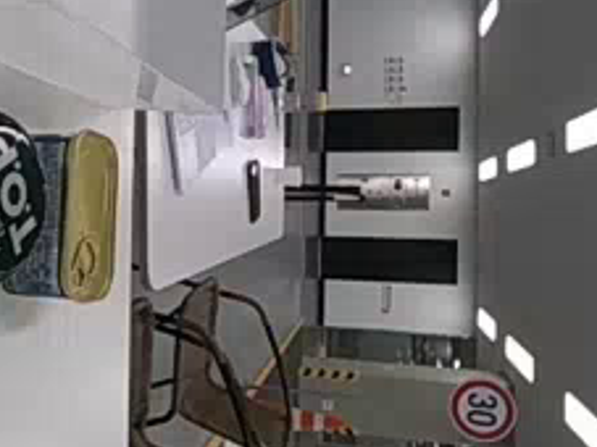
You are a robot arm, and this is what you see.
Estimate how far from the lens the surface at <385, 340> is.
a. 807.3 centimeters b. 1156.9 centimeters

a

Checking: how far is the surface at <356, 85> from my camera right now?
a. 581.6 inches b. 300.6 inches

b

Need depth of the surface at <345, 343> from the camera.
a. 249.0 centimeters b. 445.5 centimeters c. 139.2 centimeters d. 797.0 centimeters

d

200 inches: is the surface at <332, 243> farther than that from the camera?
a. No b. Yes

b

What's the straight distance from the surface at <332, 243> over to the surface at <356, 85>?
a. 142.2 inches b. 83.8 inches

b

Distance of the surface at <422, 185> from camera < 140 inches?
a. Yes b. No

b

